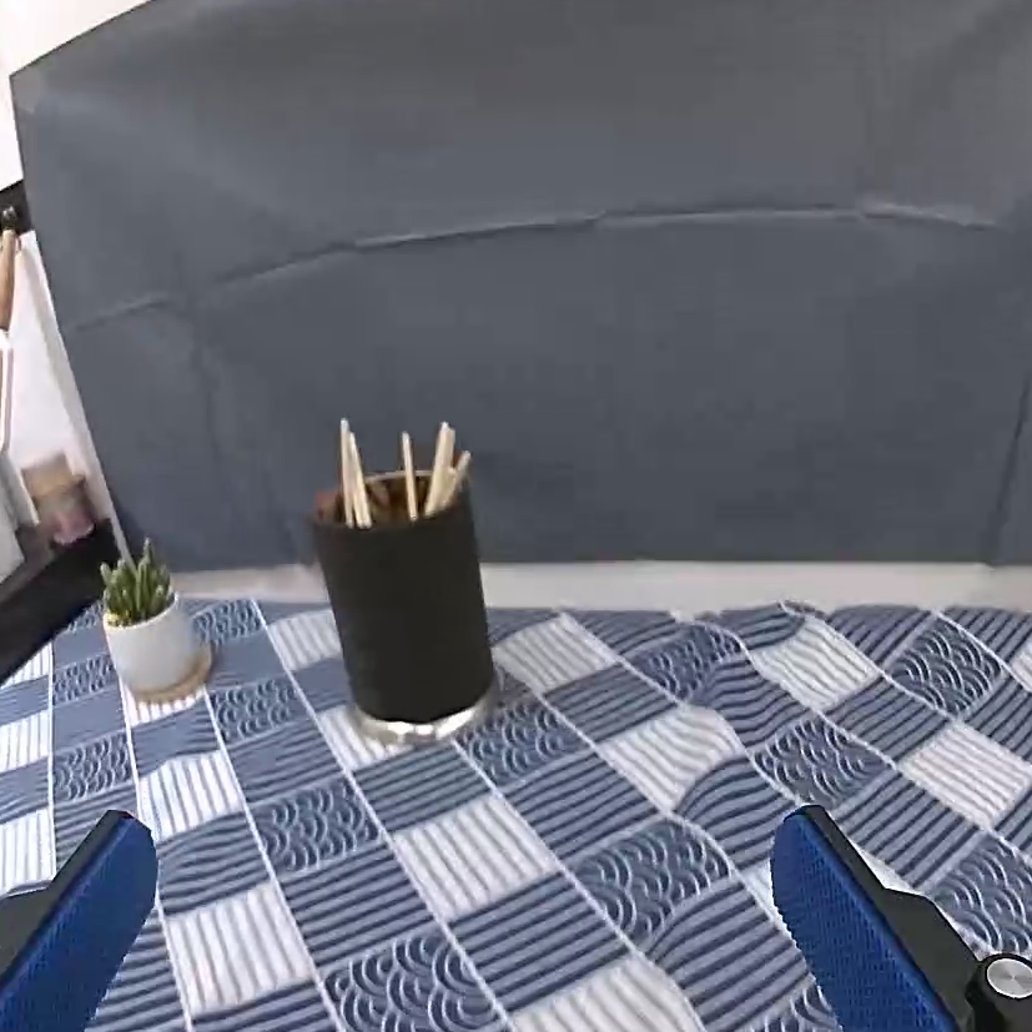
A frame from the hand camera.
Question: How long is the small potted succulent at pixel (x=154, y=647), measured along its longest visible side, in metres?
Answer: 0.113 m.

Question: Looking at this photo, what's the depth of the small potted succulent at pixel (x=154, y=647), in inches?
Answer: 23.6 in.

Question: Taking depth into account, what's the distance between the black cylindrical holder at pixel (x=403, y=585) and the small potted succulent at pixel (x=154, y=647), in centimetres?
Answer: 24.9 cm.

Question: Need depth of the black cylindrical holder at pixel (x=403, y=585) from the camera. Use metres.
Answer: 0.481 m.

